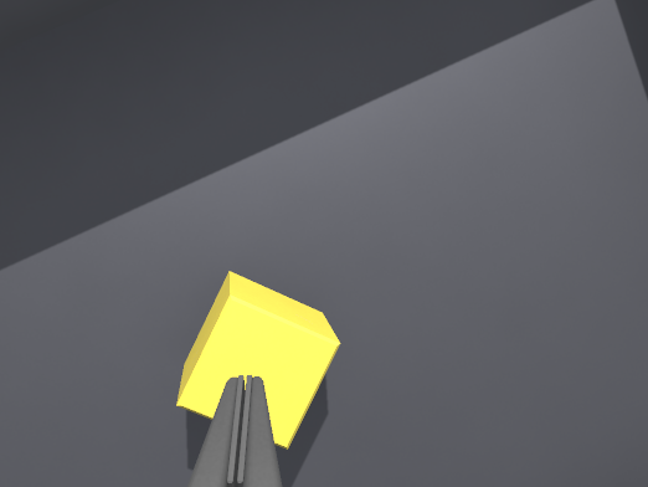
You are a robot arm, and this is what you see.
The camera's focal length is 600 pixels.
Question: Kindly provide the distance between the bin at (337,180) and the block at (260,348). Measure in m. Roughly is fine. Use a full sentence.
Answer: In the real scene, the bin at (337,180) and the block at (260,348) are separated by 0.05 metres, point to point.

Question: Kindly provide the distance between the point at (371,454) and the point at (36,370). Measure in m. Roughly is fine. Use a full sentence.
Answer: In the real scene, the point at (371,454) and the point at (36,370) are separated by 0.10 metres, point to point.

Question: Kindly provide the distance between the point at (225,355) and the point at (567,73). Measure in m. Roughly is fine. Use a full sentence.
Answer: In the real scene, the point at (225,355) and the point at (567,73) are separated by 0.12 metres, point to point.

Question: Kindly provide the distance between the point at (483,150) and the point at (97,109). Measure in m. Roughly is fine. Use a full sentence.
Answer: In the real scene, the point at (483,150) and the point at (97,109) are separated by 0.10 metres, point to point.

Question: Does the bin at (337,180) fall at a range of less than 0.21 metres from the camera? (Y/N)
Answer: Y.

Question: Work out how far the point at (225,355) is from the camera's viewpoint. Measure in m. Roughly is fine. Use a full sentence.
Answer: Looking through the camera, the point at (225,355) is about 0.14 metres away.

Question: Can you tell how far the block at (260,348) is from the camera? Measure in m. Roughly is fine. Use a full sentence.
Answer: The block at (260,348) sits 0.14 metres from the camera.

